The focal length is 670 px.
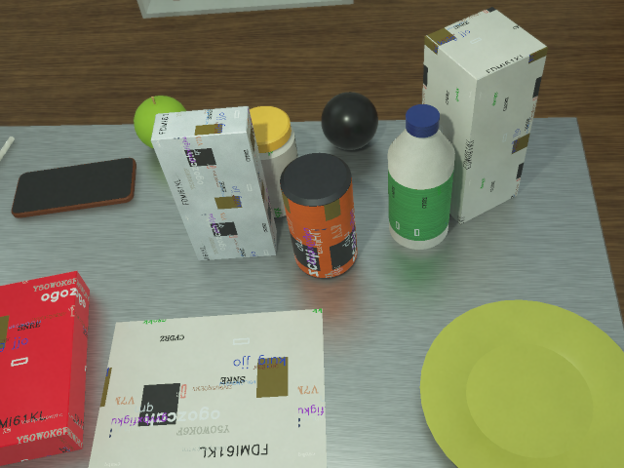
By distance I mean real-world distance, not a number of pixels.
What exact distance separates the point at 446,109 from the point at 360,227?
0.163 metres

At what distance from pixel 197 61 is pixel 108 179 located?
1.264 metres

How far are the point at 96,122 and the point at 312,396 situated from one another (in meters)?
1.453

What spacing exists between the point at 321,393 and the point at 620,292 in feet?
3.189

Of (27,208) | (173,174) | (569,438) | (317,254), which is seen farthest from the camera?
(27,208)

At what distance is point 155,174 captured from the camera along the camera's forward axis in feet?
2.652

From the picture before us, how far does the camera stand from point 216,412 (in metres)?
0.610

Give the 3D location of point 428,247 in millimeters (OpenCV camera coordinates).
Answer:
(121, 14, 698)

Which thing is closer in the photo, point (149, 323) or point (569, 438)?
point (569, 438)

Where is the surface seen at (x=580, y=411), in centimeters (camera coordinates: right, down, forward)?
(22.9, 15.2, 57.3)

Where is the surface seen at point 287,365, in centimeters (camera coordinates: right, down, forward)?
(-2.3, 12.3, 63.3)

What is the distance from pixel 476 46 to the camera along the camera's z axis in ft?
1.934

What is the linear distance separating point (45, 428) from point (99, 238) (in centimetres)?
24.0

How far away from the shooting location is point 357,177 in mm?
772

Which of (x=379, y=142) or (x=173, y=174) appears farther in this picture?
(x=379, y=142)

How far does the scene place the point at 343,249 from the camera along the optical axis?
0.658m

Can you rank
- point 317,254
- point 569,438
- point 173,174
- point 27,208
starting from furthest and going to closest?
point 27,208, point 317,254, point 173,174, point 569,438

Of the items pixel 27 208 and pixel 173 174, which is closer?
pixel 173 174

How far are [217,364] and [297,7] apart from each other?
1.678m

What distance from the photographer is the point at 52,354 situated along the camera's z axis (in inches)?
24.53

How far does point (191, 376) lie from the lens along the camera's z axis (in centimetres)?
63.5

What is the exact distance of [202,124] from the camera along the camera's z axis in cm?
58.6

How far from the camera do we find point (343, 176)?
0.608 metres
